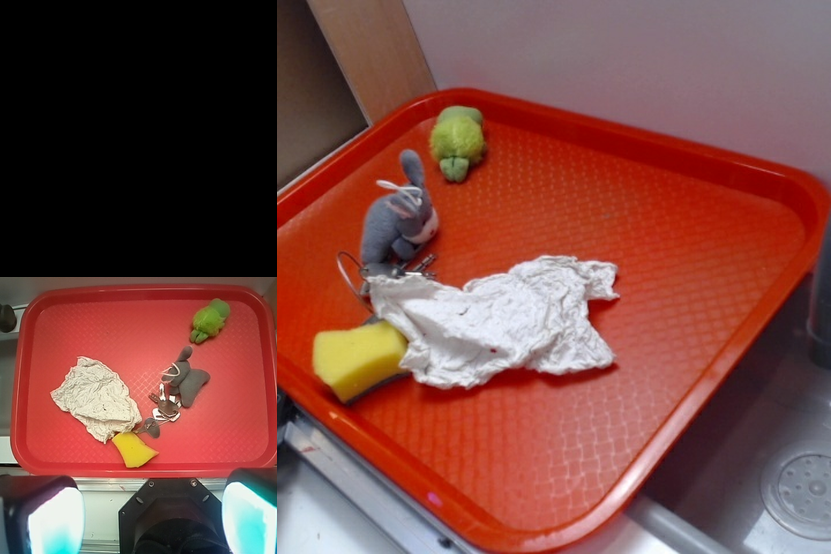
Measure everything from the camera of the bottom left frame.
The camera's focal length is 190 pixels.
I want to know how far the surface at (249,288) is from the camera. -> Relative to the camera, the surface at (249,288) sits at a depth of 29.1 cm.
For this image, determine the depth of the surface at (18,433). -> The surface at (18,433) is at a depth of 29.0 cm.
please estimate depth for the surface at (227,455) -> From the viewpoint of this photo, the surface at (227,455) is 27.5 cm away.
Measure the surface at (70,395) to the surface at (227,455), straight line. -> The surface at (227,455) lies at a distance from the surface at (70,395) of about 25.1 cm.
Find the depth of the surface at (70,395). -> The surface at (70,395) lies at roughly 29.0 cm from the camera.
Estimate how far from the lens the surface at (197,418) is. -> The camera is separated from the surface at (197,418) by 28.4 cm.
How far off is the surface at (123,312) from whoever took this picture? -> The surface at (123,312) appears at a camera distance of 31.1 cm.
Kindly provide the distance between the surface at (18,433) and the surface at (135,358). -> Measured in 3D, the distance from the surface at (18,433) to the surface at (135,358) is 21.6 cm.
